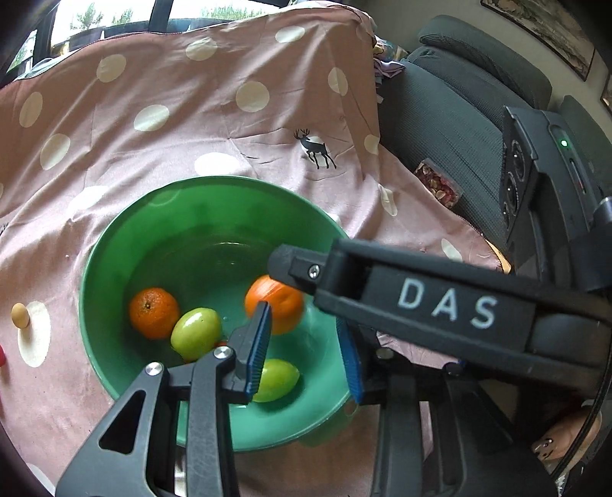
In this image, which is closer: the spot at pixel x=435, y=139 or the green fruit near x=277, y=380? -> the green fruit near x=277, y=380
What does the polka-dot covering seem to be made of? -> Fabric
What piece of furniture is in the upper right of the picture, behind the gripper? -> A dark grey sofa
Tell me the distance from the camera to the spot at pixel x=380, y=376. -> 2.7 inches
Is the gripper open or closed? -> Open
